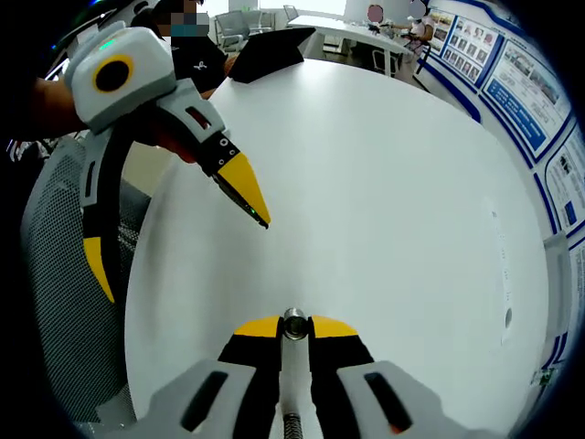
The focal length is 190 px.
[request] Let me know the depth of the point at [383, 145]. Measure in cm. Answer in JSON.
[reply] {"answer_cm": 26}
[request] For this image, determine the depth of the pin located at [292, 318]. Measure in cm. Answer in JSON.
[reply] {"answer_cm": 11}
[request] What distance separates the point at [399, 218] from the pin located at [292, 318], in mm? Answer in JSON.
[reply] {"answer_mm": 173}
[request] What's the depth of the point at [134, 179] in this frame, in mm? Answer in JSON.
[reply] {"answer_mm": 1056}
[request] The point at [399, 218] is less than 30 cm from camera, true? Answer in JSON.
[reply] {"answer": true}
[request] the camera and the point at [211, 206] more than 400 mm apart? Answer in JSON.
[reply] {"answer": false}
